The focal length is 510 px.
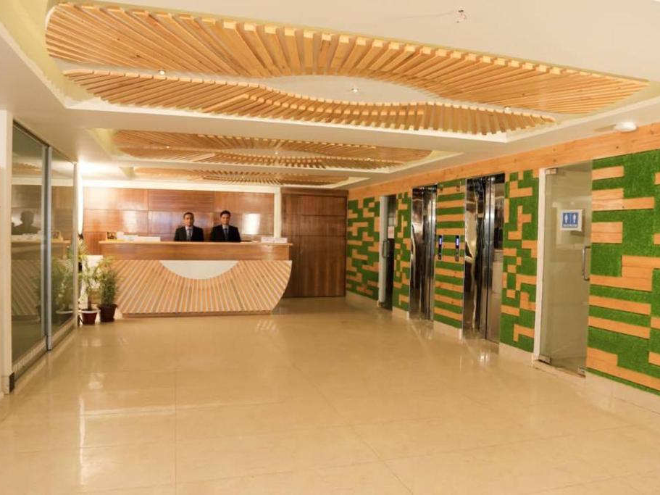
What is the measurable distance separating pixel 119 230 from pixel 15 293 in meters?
6.47

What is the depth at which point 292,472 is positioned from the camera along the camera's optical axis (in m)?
3.40

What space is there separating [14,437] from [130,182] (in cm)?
841

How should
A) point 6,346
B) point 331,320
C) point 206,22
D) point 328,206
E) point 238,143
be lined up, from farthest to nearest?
point 328,206 > point 331,320 > point 238,143 > point 6,346 > point 206,22

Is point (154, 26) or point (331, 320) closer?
point (154, 26)

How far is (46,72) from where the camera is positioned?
13.4 feet

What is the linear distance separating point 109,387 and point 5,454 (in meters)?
1.58

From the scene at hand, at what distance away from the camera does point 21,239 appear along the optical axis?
17.7 ft

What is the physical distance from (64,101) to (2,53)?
1.45 m

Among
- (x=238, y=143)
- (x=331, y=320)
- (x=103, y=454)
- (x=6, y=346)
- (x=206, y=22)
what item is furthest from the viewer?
(x=331, y=320)

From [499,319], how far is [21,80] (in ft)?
21.1

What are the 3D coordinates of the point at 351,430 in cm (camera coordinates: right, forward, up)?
(17, 415, -149)

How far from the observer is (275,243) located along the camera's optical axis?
9750mm

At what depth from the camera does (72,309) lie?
26.1 feet

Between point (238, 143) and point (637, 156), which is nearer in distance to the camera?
point (637, 156)

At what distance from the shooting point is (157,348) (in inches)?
271

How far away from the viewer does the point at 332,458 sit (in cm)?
362

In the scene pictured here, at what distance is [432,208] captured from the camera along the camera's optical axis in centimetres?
919

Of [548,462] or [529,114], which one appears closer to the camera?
[548,462]

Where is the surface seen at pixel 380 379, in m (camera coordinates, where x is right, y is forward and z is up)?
(0.56, 5.64, -1.46)

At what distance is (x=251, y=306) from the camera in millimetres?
9707

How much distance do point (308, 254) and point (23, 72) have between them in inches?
362

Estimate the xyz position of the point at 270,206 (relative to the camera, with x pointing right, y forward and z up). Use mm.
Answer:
(-1464, 12473, 999)
